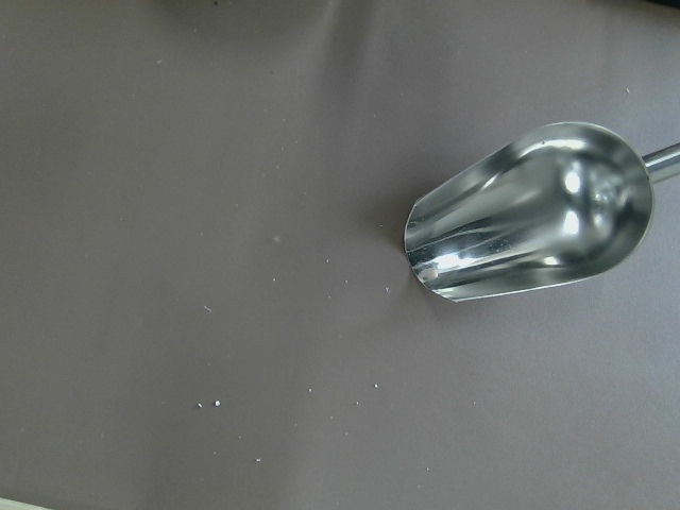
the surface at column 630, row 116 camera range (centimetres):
35.0
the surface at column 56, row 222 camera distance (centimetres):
32.5
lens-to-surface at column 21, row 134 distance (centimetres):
33.2
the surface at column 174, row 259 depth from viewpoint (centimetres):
32.5
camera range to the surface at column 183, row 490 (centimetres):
30.8
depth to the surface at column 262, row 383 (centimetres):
31.7
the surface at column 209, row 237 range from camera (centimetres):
32.8
